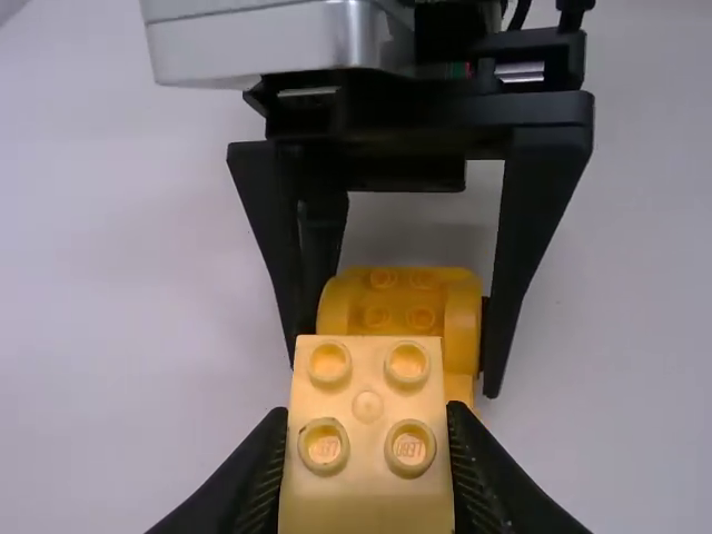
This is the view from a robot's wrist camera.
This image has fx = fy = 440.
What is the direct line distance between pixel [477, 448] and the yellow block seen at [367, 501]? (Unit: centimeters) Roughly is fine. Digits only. 2
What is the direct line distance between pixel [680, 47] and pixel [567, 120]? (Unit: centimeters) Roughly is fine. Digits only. 21
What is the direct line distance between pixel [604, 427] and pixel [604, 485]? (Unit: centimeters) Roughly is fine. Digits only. 2
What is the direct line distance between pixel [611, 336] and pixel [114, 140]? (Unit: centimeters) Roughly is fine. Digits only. 30
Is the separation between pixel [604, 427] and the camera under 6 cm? no
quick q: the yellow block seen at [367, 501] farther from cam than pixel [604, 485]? no
